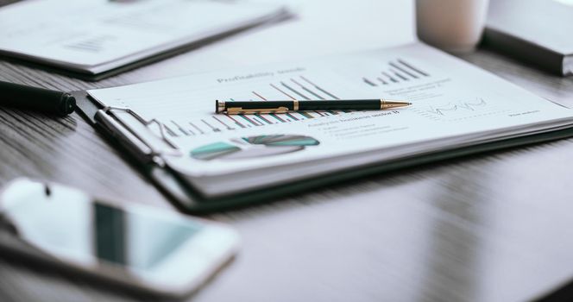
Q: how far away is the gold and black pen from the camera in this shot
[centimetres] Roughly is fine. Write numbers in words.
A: Eighty-one centimetres.
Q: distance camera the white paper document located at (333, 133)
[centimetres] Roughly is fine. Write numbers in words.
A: Seventy-seven centimetres.
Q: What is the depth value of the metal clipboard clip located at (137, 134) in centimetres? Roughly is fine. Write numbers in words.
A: Seventy-six centimetres.
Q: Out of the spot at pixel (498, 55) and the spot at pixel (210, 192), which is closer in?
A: The spot at pixel (210, 192).
